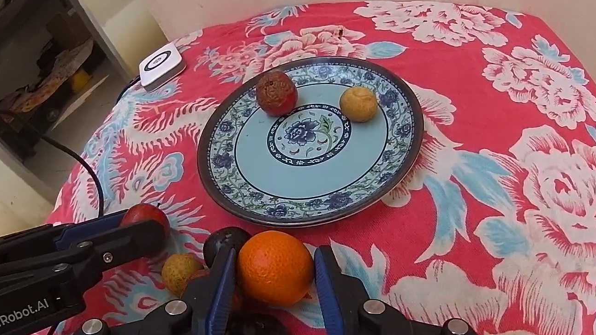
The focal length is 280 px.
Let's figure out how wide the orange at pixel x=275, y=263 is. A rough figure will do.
about 3 cm

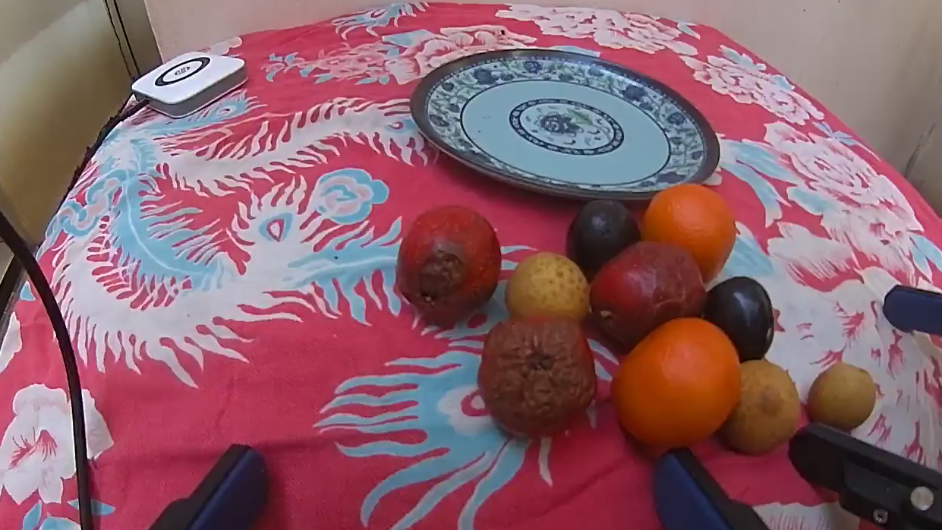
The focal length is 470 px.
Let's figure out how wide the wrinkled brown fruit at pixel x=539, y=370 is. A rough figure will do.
about 3 cm

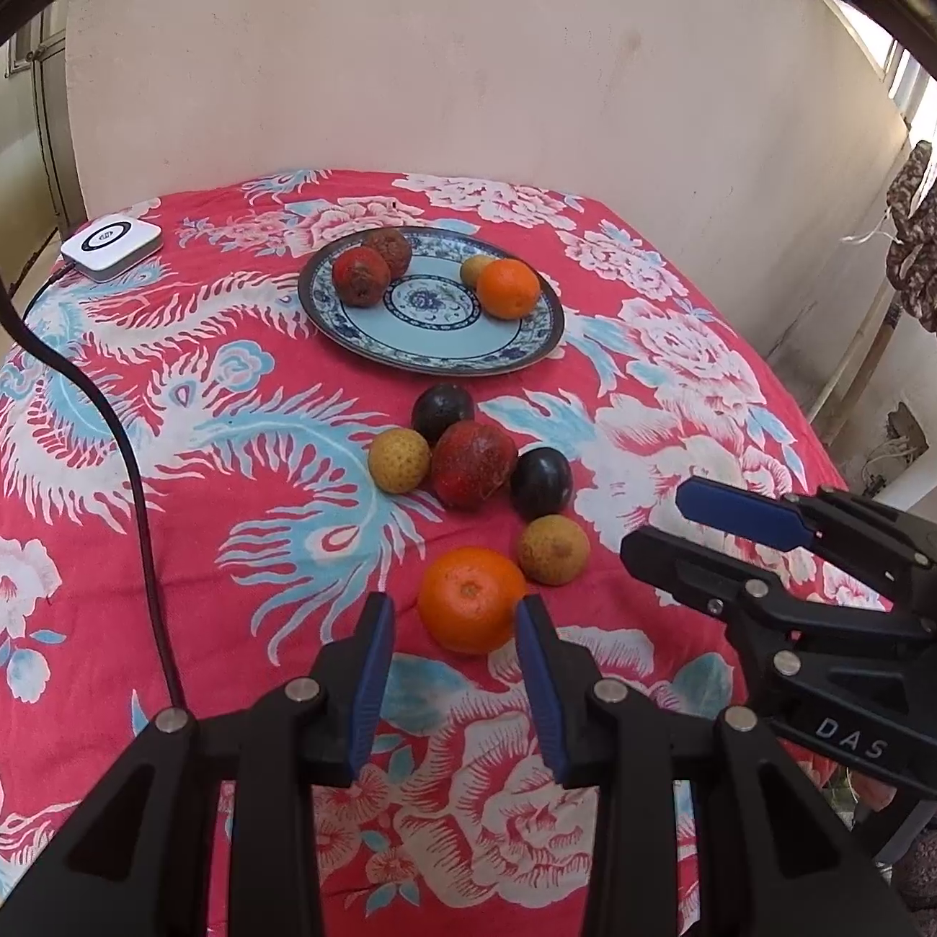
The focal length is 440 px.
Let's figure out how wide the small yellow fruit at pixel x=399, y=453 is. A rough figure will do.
about 2 cm

